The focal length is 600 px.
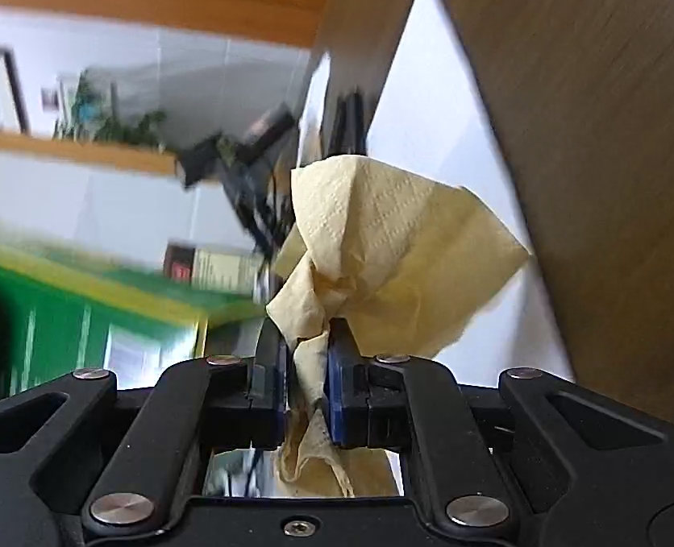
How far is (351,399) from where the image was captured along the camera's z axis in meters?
0.10

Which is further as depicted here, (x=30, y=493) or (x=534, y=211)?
(x=534, y=211)

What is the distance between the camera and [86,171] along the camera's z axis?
148.1cm

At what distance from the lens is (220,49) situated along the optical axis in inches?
91.81

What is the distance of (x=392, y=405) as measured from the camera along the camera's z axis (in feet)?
0.32

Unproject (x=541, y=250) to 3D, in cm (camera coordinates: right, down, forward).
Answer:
(6.2, -0.6, 17.5)

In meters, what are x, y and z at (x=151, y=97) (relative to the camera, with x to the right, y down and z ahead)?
(-0.864, -0.810, 2.621)

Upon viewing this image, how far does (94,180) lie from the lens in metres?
1.48

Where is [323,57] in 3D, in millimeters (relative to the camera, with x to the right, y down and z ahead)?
(-13, -226, 604)

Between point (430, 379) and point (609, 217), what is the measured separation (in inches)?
3.07

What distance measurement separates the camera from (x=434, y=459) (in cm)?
7.1

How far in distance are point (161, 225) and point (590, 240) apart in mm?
1422

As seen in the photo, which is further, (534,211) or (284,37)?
(284,37)

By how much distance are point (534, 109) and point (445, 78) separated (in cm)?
8.6

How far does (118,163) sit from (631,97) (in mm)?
1554

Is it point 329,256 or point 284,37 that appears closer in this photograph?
point 329,256

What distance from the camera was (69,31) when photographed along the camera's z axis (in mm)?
2242

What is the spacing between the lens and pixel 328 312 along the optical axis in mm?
137

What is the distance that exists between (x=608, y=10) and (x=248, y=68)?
2.46 meters

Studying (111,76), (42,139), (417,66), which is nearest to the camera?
(417,66)

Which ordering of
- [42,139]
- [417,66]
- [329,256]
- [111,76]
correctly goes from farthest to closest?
[111,76], [42,139], [417,66], [329,256]

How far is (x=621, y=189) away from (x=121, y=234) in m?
1.44

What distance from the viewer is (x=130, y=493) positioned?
0.06 meters
